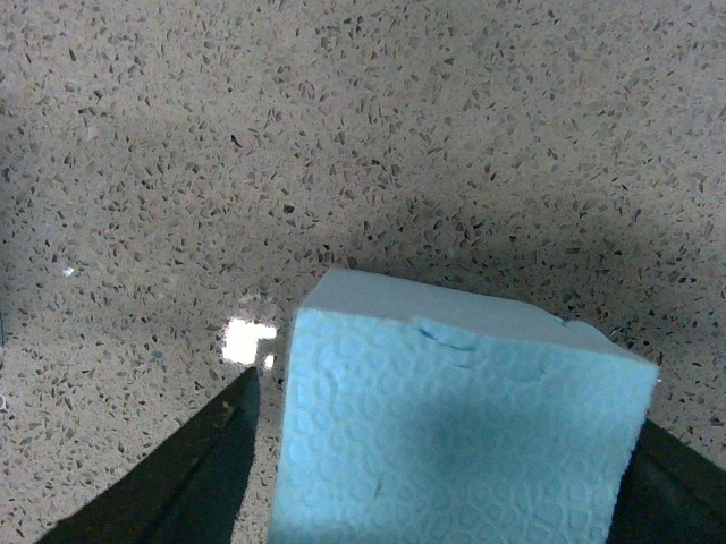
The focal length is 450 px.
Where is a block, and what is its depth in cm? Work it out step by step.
Position in the image: (455, 416)
Edges: (284, 404), (635, 443)
Span in pixels = √((635 − 284)² + (443 − 404)²) = 353 px
Real span ≈ 5.5 cm
Distance = focal length × real span / span in pixels = 450 × 5.5 / 353 = 7.0 cm
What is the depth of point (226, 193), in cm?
13.0
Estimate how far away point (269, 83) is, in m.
0.126
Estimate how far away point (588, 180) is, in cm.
12.4
